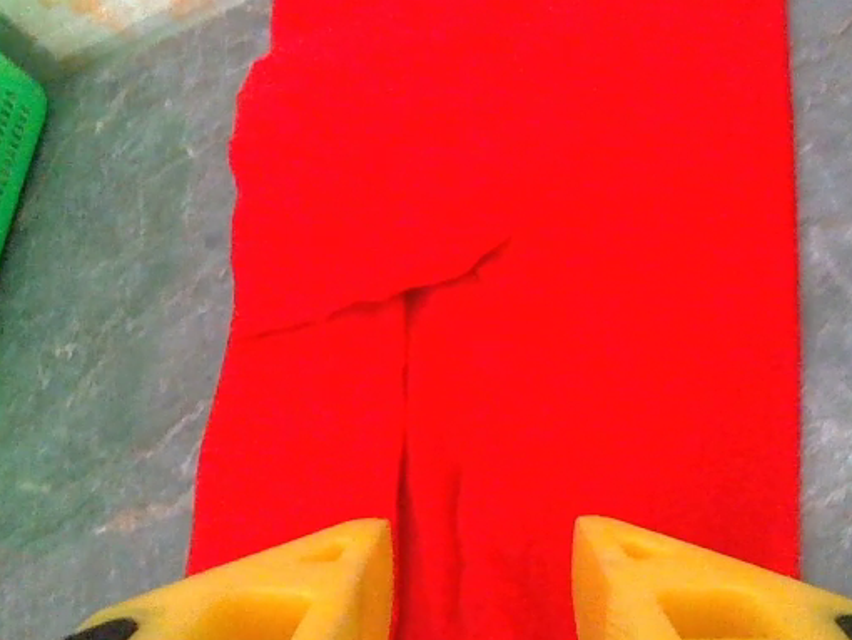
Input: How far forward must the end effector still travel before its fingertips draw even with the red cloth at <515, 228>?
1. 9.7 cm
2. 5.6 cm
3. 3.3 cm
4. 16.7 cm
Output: 4.
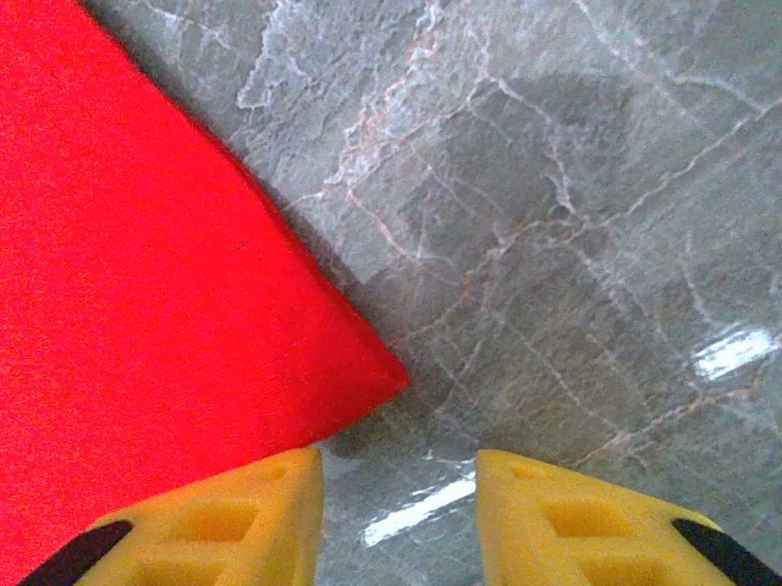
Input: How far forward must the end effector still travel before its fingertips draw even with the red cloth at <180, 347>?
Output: 1.5 cm
